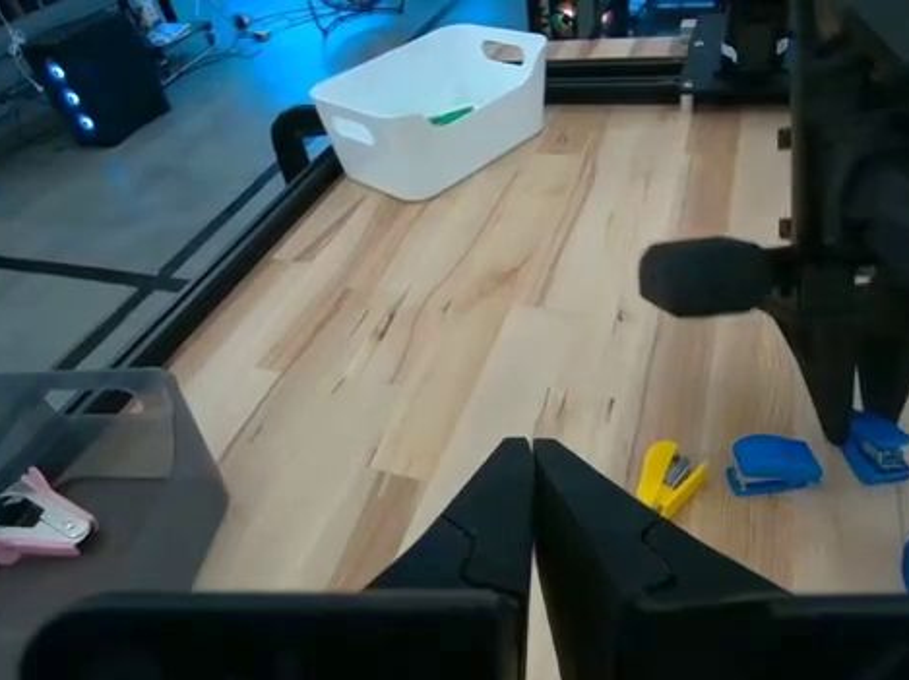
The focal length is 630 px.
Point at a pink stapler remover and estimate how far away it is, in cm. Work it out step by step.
Pixel: (33, 524)
Endpoints: (4, 565), (62, 497)
Apparent span = sqrt((62 - 4)^2 + (565 - 497)^2) = 89 px
True span: about 4.4 cm
Distance from the camera = focal length * true span / apparent span = 630 * 4.4 / 89 = 31.1 cm
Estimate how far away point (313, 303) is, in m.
0.467
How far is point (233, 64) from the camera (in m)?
3.712
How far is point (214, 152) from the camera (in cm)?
286.2
